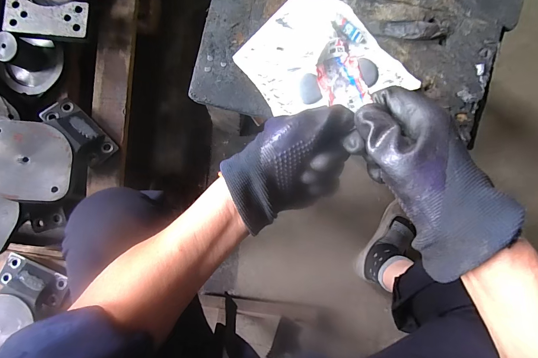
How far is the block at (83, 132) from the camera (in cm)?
51.0
